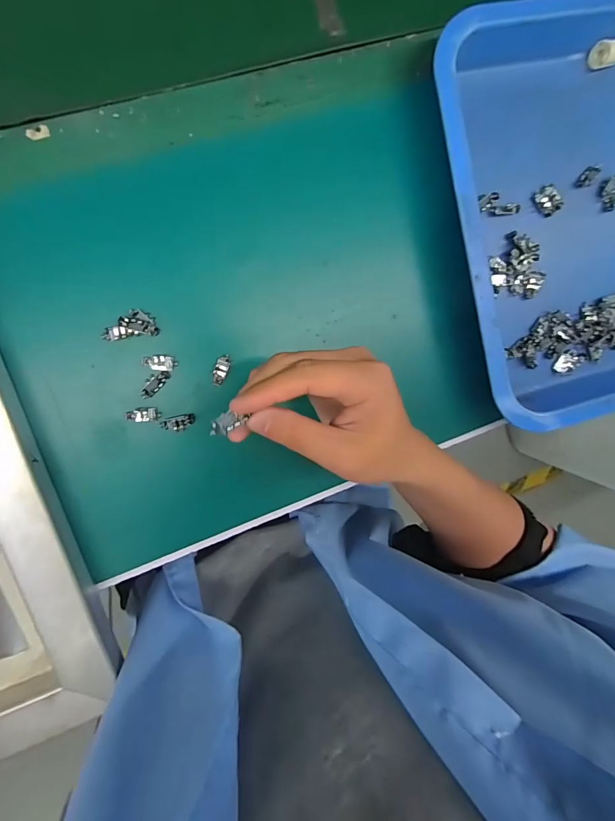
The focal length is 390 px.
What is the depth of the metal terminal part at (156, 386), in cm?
30.6
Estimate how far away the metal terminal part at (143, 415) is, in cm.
30.9
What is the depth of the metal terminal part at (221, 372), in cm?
31.5
